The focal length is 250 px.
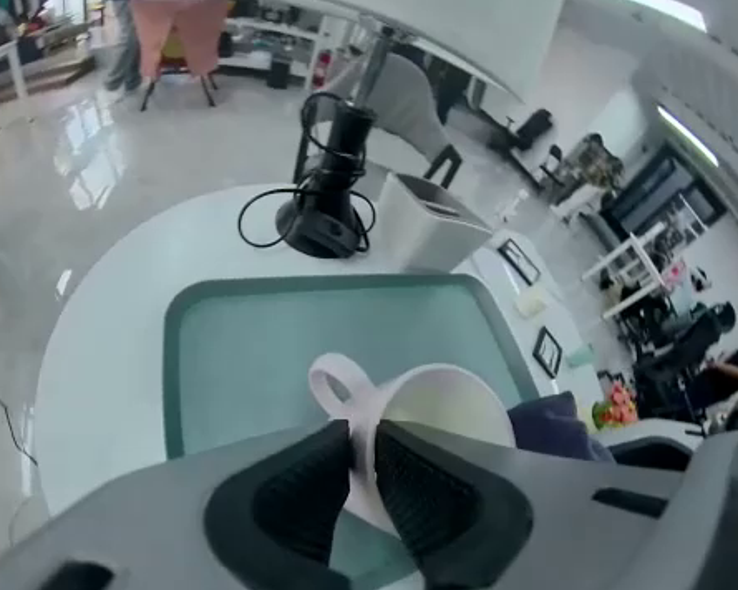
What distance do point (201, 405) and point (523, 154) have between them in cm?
525.2

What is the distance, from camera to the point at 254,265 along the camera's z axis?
0.211 m

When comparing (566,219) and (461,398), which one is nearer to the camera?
(461,398)

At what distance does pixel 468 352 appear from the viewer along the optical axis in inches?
10.05

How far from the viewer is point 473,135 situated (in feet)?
12.231

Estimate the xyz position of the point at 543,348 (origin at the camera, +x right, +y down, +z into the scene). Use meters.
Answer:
(0.548, 0.167, 0.694)

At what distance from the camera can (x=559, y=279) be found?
87.45 inches

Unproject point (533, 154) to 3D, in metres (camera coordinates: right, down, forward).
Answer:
(2.845, -2.428, 3.608)

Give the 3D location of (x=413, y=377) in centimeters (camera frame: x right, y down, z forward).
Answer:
(2.3, 4.1, 12.1)

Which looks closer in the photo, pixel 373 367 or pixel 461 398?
pixel 461 398

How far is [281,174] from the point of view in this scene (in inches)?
52.63

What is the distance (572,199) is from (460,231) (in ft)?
15.276

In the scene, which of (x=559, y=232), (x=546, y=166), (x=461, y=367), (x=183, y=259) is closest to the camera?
(x=183, y=259)

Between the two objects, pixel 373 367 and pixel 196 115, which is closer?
pixel 373 367

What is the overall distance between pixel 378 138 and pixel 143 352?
266.8 centimetres

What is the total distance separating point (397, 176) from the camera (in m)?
0.286

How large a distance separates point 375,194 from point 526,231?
2416mm

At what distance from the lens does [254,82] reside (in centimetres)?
200.2

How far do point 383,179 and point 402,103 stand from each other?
0.296 m

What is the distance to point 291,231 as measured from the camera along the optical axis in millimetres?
221

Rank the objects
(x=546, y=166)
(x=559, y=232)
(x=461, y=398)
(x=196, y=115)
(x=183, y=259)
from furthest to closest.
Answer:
(x=546, y=166) > (x=559, y=232) > (x=196, y=115) > (x=183, y=259) > (x=461, y=398)

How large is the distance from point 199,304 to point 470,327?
27.0 centimetres

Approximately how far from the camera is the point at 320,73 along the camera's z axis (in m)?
2.275
